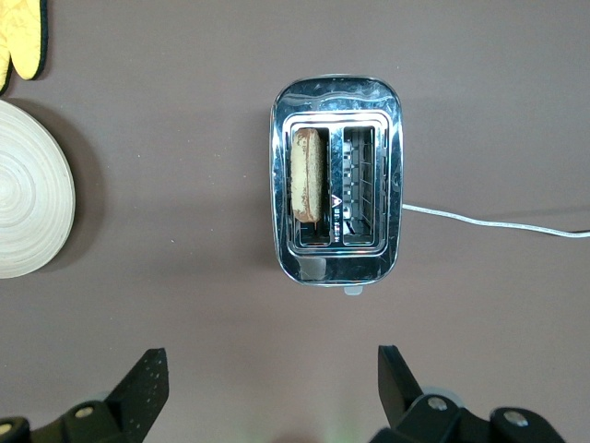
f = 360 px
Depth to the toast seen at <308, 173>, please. Approximately 37.9cm.
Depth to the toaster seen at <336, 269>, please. Approximately 43.5cm.
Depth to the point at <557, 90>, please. Approximately 55.2cm.
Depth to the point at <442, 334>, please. Approximately 63.8cm.
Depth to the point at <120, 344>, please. Approximately 66.9cm.
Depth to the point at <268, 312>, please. Approximately 64.4cm.
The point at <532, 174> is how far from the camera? Approximately 57.8cm.
